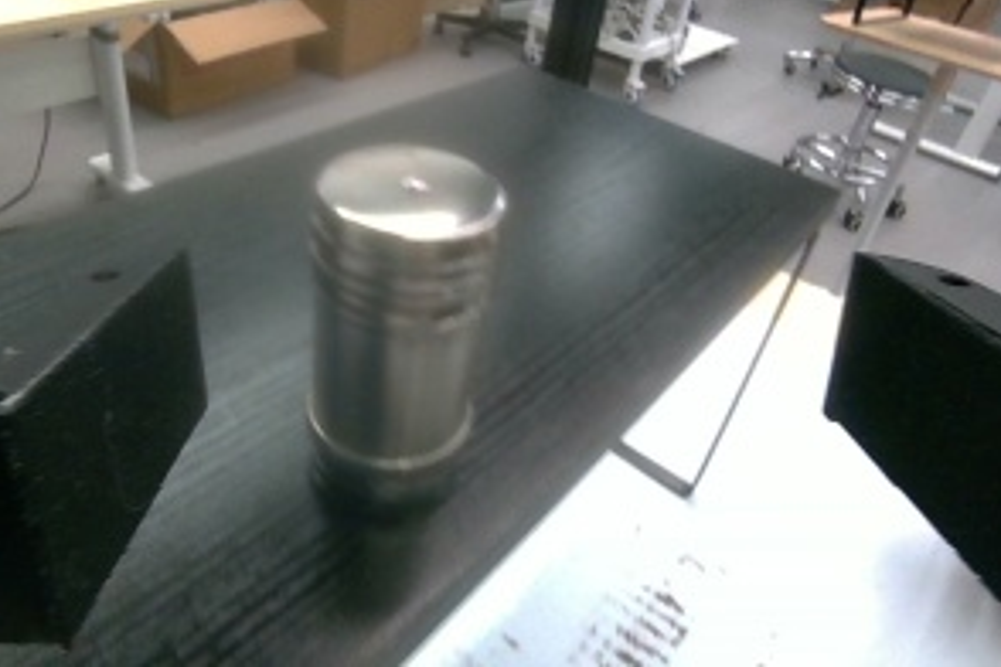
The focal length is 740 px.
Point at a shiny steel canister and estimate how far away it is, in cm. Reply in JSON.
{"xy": [406, 216], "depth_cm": 14.8}
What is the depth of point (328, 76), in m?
2.773
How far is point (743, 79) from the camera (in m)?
3.182
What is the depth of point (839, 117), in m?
2.943
